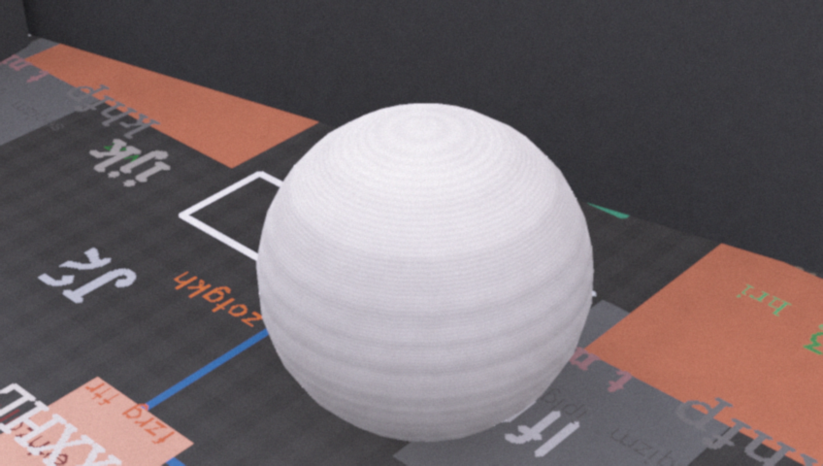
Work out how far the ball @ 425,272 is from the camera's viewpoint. 26.4cm or so.
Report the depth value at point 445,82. Roughly 38.4cm from the viewpoint.
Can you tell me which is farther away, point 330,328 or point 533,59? Point 533,59 sits farther back.
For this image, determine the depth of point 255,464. Its depth is about 30.1cm.
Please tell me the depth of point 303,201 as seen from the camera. Depth: 27.7cm.
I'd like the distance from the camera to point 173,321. 34.1cm or so.
